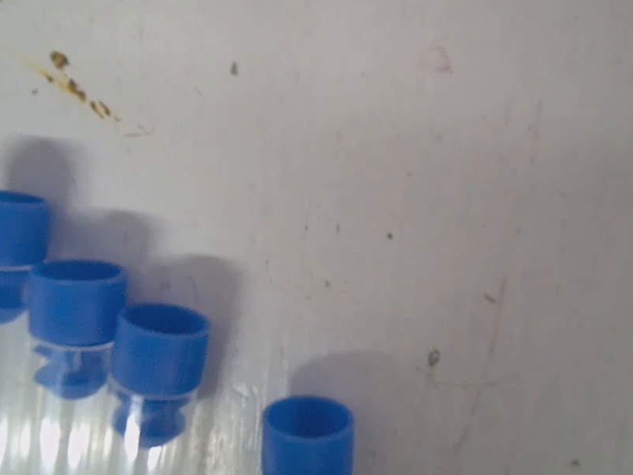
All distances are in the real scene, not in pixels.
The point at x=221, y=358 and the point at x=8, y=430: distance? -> It comes to 0.045 m.
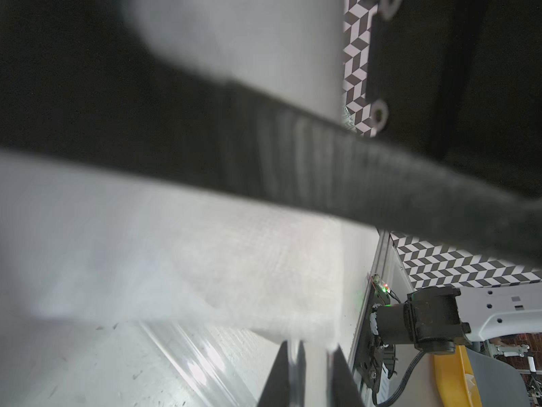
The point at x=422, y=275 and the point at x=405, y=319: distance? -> It comes to 0.343 m.
